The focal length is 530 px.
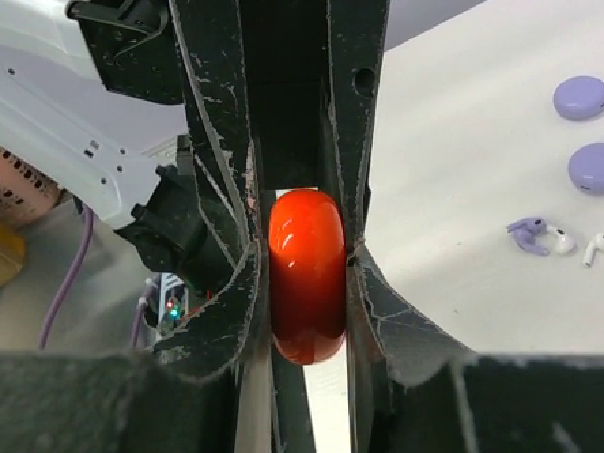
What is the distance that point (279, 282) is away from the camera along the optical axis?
0.112 m

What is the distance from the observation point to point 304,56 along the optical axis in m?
0.181

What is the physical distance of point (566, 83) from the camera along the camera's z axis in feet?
1.678

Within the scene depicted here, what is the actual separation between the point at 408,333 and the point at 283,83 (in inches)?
4.94

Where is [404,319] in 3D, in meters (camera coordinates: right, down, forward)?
(0.018, 0.016, 0.092)

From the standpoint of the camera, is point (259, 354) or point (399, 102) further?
point (399, 102)

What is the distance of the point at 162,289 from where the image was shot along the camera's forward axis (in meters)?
0.647

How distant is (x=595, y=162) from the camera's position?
0.448 meters

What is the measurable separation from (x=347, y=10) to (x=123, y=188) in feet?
1.195

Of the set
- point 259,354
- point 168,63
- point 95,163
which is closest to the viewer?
point 259,354

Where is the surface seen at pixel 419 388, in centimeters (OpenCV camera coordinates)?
(1.0, 1.3, 4.4)

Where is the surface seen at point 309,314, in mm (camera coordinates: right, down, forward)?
(2, 22, 133)

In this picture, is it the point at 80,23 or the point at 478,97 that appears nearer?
the point at 80,23

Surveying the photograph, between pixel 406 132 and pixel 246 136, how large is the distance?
47.3 centimetres

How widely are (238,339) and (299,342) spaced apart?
56 mm

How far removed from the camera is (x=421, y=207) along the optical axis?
536mm

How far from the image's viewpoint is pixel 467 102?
58.8 cm

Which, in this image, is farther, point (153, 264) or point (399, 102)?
point (399, 102)

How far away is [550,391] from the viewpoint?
0.033m

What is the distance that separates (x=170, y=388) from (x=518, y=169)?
51.8 centimetres

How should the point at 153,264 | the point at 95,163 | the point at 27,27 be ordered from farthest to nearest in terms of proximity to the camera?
the point at 153,264, the point at 95,163, the point at 27,27

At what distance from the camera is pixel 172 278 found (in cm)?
64.8

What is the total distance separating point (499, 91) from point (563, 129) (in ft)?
0.315
